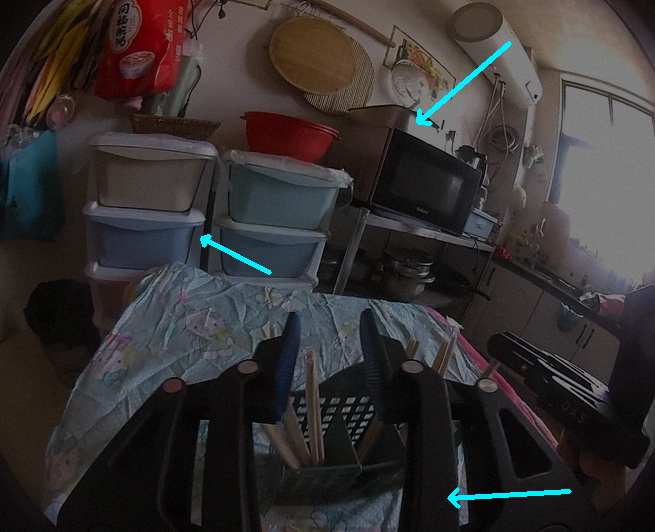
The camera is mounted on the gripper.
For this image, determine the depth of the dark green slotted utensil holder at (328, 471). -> 14.2 cm.
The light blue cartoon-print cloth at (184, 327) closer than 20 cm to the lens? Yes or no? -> No.
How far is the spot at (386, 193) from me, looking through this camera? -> 74.6 cm.
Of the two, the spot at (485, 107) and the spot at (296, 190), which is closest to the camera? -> The spot at (296, 190).
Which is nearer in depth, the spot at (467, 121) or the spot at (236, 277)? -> The spot at (236, 277).
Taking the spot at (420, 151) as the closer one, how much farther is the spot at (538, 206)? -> 73.0 cm.
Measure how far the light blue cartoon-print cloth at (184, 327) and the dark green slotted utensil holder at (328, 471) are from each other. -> 33.6 cm.
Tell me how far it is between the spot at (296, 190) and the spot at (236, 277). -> 29.3 cm.
